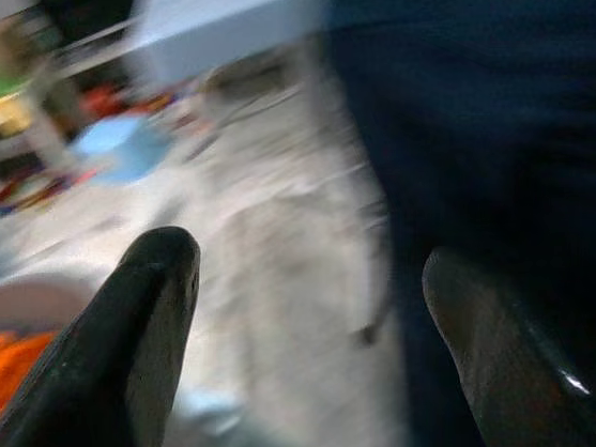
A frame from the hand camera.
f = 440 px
> Please compute the straight-line distance between the surface at column 210, row 350 and the surface at column 480, row 349. Reply in plain English.
98.9 centimeters or so.
> How far away from the viewer does the surface at column 273, row 320 sit? Reply in plain English.
Roughly 101.4 centimeters from the viewpoint.
> Estimate the distance between the camera and the surface at column 480, row 349. Reply in plain English.
8.0 centimeters.
> Do you think the surface at column 157, row 267 or the surface at column 210, row 350 is closer to the camera? Reply in plain English.
It looks like the surface at column 157, row 267 is nearer.
> Say the depth of the surface at column 4, row 359. Reply in plain English.
Maybe 34.6 centimeters.
